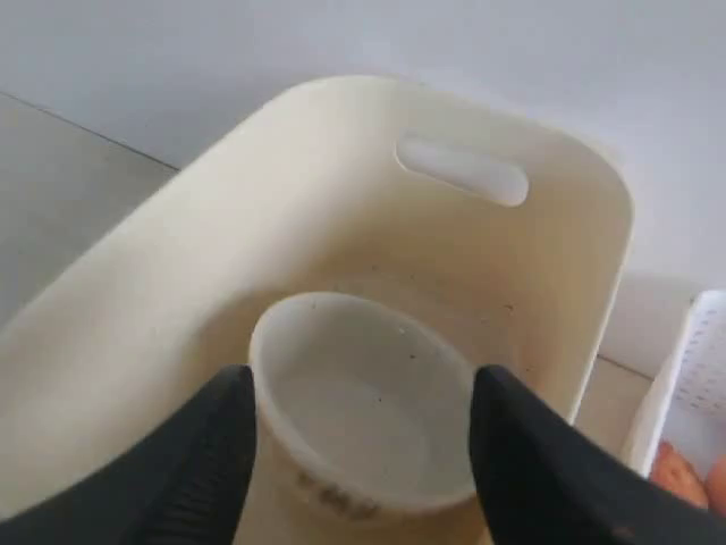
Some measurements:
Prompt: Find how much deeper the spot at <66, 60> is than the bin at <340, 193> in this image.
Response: about 11.9 centimeters

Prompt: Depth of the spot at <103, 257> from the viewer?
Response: about 21.8 centimeters

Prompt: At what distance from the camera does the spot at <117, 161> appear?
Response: about 47.9 centimeters

